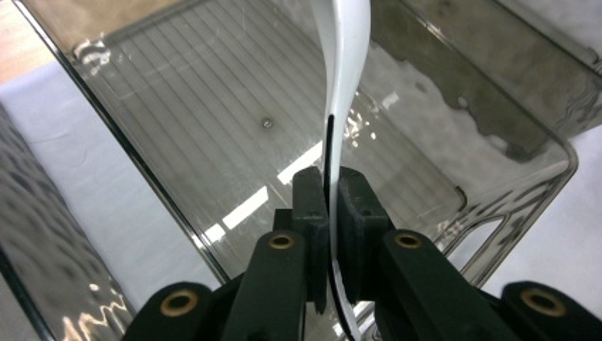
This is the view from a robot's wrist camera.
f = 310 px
Q1. Distance between the thin white handle at <347, 64> and point <247, 247> please
A1. Approx. 4.9 inches.

Q2. Tell me the distance from the viewpoint to the thin white handle at <347, 64>.
A2. Approx. 3.5 inches.

Q3. Need depth of point <395, 300> from the camera.
A3. Approx. 2.6 inches.

Q4. Can you tell how far point <229, 223> is from the camera?
A4. Approx. 7.2 inches.

Q5. Looking at this photo, what's the depth of point <75, 144>?
A5. Approx. 7.4 inches.

Q6. Where along the depth axis is point <220, 81>, counting from the camera?
A6. Approx. 8.5 inches.

Q7. In this photo, does point <247, 247> lie less than 3 inches from the point the shot was taken from?
A7. No.

